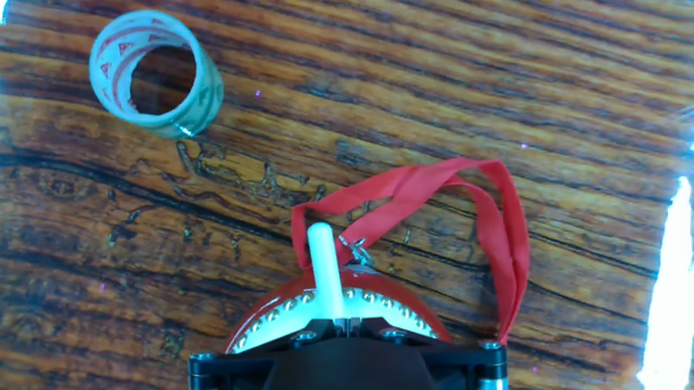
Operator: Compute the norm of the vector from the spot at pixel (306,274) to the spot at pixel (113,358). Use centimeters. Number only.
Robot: 19.2
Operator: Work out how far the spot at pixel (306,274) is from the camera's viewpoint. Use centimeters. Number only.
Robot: 37.5
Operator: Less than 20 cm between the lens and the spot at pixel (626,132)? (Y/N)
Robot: N
